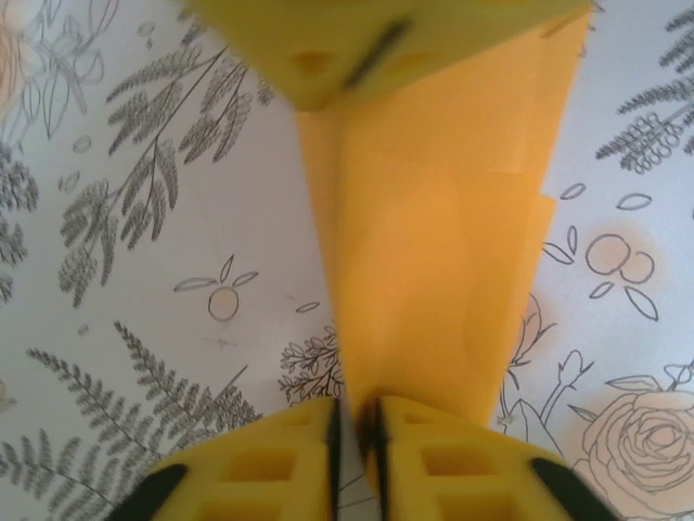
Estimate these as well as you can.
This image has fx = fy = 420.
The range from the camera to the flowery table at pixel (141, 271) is 10.8 centimeters.
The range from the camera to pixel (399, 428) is 7.4 centimeters.
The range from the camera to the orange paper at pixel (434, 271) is 9.0 centimeters.
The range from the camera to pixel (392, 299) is 9.1 centimeters.
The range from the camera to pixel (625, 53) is 8.8 centimeters.
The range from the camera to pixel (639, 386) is 8.7 centimeters.
